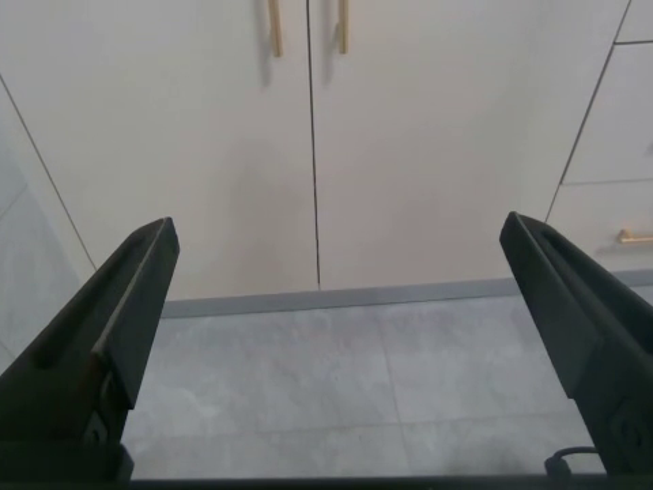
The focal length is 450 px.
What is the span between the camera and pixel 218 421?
2.501 feet

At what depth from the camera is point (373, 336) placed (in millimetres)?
899

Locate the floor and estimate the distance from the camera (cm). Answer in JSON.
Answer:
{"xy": [324, 368], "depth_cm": 84.6}

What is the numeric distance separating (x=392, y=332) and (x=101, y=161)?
2.020 ft

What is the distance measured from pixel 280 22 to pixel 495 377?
702 millimetres

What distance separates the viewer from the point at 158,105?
1.832ft

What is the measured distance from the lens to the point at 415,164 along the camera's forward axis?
660 millimetres

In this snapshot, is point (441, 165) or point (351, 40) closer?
point (351, 40)

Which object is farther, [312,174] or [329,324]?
[329,324]

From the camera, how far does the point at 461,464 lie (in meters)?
0.713

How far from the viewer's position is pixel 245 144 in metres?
0.609

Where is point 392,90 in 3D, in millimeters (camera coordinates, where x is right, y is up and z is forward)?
(84, 200, 578)

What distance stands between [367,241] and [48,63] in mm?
518

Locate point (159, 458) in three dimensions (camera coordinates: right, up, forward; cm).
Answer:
(-27.8, -35.3, 71.2)

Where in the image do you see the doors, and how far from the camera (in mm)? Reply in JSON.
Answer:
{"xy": [215, 150], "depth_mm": 611}

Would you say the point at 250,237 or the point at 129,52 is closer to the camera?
the point at 129,52

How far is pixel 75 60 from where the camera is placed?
510 mm

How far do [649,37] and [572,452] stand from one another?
61.9 cm

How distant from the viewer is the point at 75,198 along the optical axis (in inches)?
25.11
